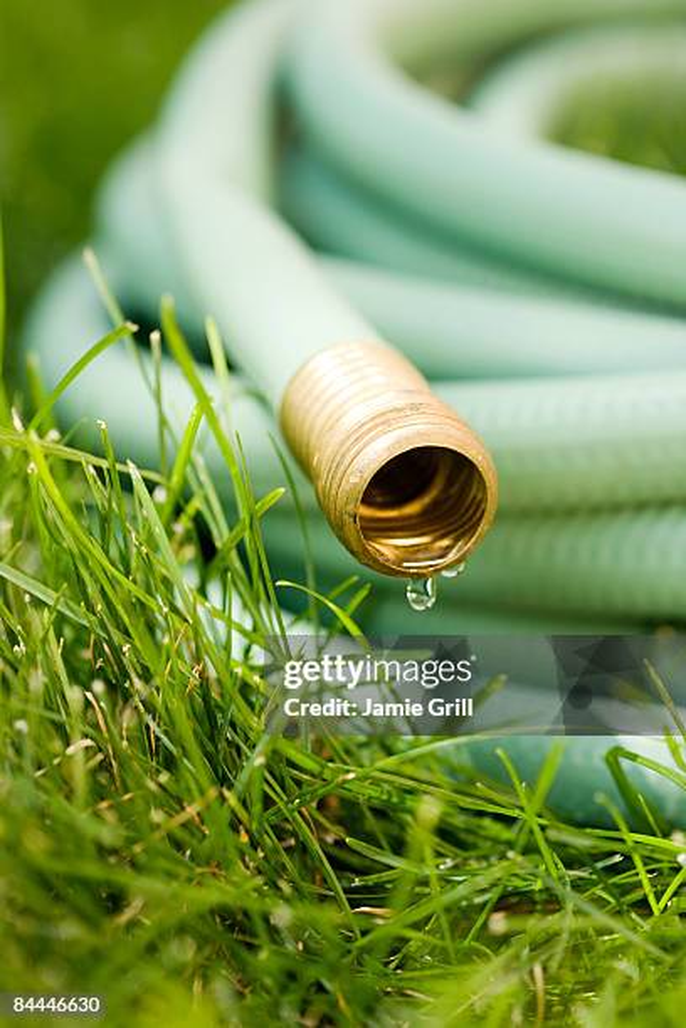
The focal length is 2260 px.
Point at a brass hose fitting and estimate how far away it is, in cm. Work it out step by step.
Position in the image: (389, 461)
Endpoints: (315, 356), (461, 561)
Apparent size = √((461 - 315)² + (561 - 356)²) = 252 px
Real size ≈ 4.5 cm
Depth = focal length · real size / apparent size = 2260 · 4.5 / 252 = 40.4 cm
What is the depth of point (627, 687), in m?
0.415
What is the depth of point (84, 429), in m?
0.490
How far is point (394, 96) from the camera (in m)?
0.530
